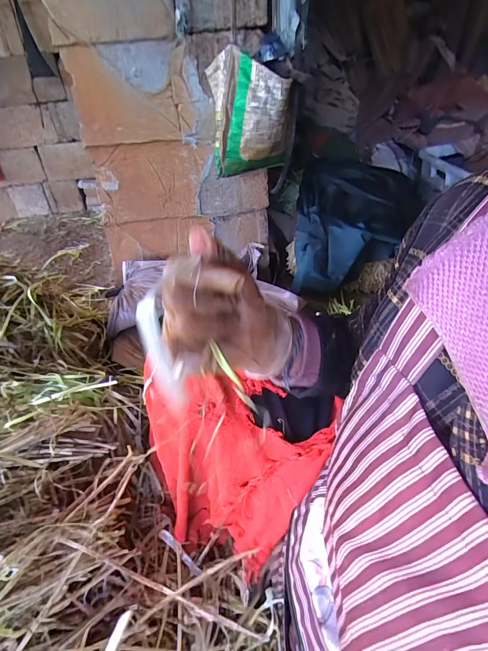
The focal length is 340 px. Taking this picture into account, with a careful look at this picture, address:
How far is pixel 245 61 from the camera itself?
27.19 inches

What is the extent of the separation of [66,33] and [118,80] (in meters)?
0.106

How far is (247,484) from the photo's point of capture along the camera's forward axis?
421mm

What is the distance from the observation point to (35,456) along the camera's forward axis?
481 millimetres

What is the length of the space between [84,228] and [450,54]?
2.337 m

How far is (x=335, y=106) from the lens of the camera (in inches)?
72.99

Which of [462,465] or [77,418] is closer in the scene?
[462,465]

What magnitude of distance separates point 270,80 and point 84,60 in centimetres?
36.1

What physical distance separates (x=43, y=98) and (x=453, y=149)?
6.217 ft

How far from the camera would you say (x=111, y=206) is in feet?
2.839

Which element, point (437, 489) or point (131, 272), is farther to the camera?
point (131, 272)

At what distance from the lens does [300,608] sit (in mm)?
301

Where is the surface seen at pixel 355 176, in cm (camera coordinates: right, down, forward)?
(37.5, -50.0, 115.7)

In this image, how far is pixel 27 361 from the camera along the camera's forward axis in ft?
2.198

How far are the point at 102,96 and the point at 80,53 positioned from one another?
0.073 meters

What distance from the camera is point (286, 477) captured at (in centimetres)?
40.1

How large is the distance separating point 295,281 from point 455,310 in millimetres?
825

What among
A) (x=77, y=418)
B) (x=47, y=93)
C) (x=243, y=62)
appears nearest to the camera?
(x=77, y=418)

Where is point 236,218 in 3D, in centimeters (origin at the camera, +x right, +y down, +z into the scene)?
(-2.2, -29.8, 96.0)

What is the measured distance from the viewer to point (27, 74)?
1459 mm

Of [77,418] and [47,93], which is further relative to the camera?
[47,93]

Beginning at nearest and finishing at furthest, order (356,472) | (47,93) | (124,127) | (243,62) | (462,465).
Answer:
(462,465), (356,472), (243,62), (124,127), (47,93)

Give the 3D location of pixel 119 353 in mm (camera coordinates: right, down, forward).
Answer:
(-287, 65, 793)
